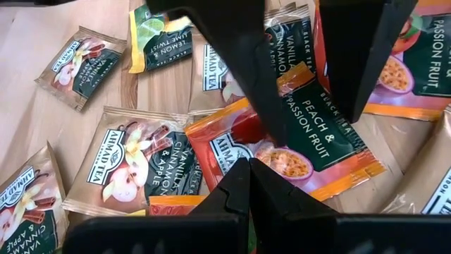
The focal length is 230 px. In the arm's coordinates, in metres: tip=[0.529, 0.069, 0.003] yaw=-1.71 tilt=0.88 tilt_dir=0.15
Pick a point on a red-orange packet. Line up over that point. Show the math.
Red-orange packet: pixel (232, 144)
Spot straight below the gripper: (254, 168)
Gap right in the image ≈ -0.010 m
Gap up in the image ≈ 0.014 m
Image right, in the arm's axes = (cos(yaw), sin(yaw)) = (cos(-1.71), sin(-1.71)) = (-0.139, -0.990)
Image up, in the arm's axes = (-sin(yaw), cos(yaw)) = (0.990, -0.139)
Move = gap right · image right + gap up · image up = -0.010 · (-0.139, -0.990) + 0.014 · (0.990, -0.139) = (0.015, 0.008) m
Goal = tip + move = (0.529, 0.069) + (0.015, 0.008) = (0.544, 0.077) m
Distance to move = √(0.015² + 0.008²) = 0.017 m
Lined up before moving (within 0.02 m)? 0.017 < 0.02, so yes
